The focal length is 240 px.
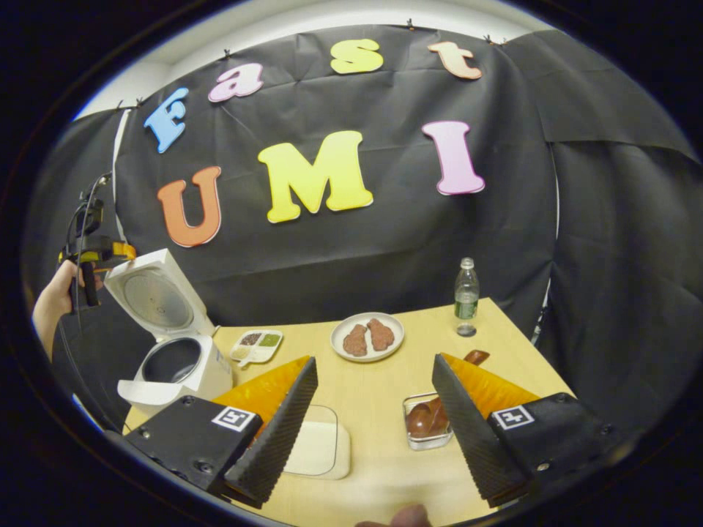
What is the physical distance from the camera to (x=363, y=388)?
0.46 m

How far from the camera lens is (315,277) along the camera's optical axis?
0.83m

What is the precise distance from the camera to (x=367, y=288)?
0.83m

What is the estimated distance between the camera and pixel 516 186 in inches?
27.08

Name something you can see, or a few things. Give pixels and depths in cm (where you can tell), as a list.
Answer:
- wooden spoon (429,419): 26.8 cm
- flat white rice tray (315,446)
- white rice cooker (184,366)
- small divided dish (253,346): 65.2 cm
- plastic bottle (464,296): 52.7 cm

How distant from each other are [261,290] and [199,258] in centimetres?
30.2

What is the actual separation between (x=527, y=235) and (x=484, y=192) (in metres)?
0.28

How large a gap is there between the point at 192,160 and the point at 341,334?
91.6 centimetres

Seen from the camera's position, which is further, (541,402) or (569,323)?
(569,323)

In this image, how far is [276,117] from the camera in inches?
26.33

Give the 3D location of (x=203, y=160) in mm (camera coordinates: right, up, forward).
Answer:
(-577, 443, 679)

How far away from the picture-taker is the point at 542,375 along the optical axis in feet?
1.08

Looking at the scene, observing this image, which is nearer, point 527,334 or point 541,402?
point 541,402

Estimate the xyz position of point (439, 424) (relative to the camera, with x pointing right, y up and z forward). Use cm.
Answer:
(12.5, -27.5, 25.3)

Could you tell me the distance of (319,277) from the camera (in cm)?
82.7

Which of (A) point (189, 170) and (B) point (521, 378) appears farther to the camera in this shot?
(A) point (189, 170)

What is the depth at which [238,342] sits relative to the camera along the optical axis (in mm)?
680

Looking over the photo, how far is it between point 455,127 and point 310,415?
41.82 inches
